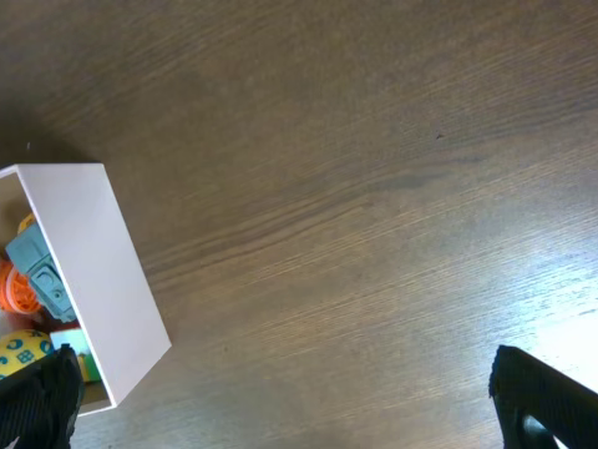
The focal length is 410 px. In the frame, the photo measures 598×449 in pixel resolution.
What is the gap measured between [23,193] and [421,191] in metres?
0.364

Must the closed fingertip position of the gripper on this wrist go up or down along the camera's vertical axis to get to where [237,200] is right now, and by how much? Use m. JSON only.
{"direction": "up", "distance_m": 0.056}

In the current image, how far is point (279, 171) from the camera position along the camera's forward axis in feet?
1.154

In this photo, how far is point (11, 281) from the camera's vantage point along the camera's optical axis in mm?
342

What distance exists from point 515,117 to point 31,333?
44.4 centimetres

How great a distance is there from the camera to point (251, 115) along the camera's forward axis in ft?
1.138

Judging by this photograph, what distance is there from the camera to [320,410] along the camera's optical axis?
1.251 feet

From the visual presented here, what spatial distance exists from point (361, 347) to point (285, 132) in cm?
20.2

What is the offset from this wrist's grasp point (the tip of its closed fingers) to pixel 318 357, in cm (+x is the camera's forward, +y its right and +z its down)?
(27.9, 2.3, 8.8)

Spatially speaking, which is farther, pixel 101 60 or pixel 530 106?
pixel 101 60

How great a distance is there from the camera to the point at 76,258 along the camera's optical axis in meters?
0.290

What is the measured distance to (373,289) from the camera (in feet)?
1.181

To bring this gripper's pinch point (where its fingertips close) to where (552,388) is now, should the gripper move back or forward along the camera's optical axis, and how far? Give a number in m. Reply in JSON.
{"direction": "back", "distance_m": 0.018}

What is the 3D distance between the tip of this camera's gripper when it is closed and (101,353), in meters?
0.242

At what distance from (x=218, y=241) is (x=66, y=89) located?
198 millimetres

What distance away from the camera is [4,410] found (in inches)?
2.61

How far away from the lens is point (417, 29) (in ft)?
1.069

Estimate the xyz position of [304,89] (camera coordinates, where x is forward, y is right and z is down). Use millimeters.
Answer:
(340, 4, -114)

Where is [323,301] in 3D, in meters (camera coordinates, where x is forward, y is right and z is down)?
(0.365, 0.021, 0.069)

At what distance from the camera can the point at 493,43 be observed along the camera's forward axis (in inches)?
12.71

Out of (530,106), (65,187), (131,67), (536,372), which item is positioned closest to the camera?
(536,372)

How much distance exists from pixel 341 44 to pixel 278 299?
22.6 centimetres

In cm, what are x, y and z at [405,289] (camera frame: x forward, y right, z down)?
(35.7, 9.2, 5.7)

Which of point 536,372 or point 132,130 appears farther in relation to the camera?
point 132,130

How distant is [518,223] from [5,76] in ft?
1.566

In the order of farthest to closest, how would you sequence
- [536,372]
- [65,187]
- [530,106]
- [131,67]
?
[131,67]
[530,106]
[65,187]
[536,372]
